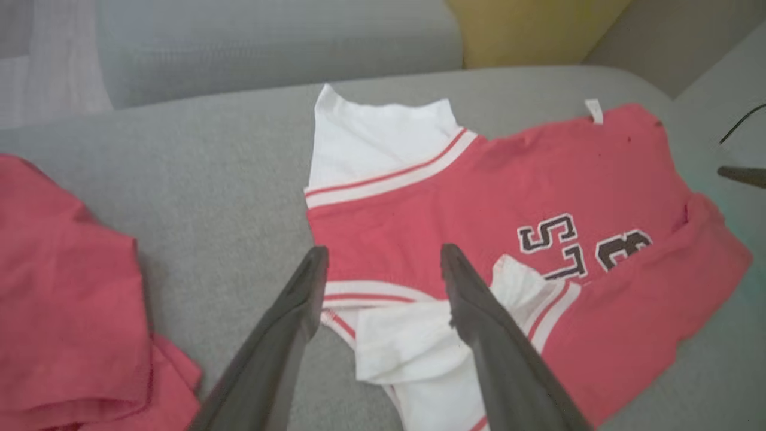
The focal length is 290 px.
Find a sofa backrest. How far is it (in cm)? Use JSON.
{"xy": [269, 42], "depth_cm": 37.2}
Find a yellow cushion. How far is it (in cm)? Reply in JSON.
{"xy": [526, 30], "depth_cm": 50.3}
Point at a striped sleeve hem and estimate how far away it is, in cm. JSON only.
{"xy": [364, 293], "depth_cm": 17.9}
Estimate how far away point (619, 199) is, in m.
0.279
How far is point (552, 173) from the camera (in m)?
0.275
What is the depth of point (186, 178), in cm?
20.5
